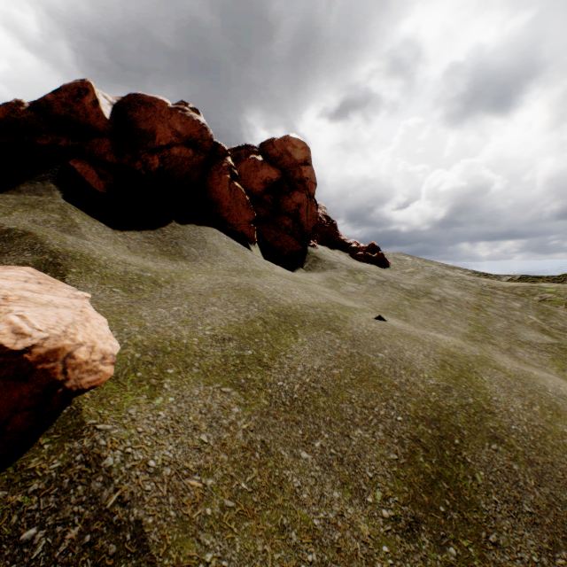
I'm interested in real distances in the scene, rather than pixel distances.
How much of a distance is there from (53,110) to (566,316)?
28.2 m

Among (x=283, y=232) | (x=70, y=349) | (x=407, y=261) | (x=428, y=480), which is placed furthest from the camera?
(x=407, y=261)

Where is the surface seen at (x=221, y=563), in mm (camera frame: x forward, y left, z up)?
(2336, 515, -2310)

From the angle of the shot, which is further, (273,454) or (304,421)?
(304,421)

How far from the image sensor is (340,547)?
2.88 metres

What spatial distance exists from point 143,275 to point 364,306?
26.1 feet

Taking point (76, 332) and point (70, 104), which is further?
point (70, 104)

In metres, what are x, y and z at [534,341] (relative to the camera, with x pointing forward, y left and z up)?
(13.59, -12.04, -2.78)

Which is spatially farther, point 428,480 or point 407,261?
point 407,261

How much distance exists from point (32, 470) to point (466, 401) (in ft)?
21.3

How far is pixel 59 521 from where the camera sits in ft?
7.02

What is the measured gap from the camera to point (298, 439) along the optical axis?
3744 millimetres

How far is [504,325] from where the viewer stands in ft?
48.3

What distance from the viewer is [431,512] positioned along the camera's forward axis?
354 cm

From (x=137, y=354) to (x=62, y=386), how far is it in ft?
3.32

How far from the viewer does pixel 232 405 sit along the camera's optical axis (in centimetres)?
374

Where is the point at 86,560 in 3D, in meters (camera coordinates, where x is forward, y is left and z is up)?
(2.04, 1.42, -2.00)

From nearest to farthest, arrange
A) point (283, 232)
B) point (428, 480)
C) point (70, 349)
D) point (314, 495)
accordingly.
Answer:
point (70, 349), point (314, 495), point (428, 480), point (283, 232)

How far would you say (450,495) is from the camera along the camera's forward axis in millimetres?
3801

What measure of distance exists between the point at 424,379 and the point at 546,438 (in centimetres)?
221

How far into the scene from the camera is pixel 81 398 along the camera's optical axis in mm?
2898

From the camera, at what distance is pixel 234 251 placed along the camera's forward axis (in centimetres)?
1071

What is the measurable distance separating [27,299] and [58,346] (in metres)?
1.39
